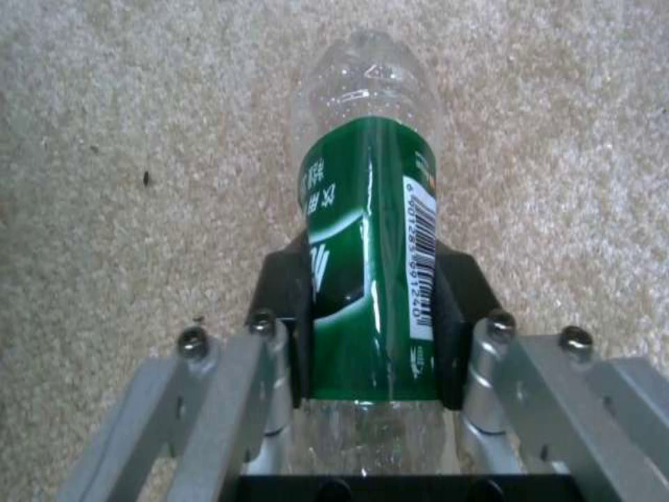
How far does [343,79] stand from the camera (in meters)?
0.123

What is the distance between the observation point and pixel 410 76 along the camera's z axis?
0.123m

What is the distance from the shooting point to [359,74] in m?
0.122

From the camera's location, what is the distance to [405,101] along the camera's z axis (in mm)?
119

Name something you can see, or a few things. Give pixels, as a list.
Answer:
- green-labelled plastic bottle (370, 231)

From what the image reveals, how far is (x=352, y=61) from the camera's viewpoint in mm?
125

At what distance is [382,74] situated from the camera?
12.1 centimetres
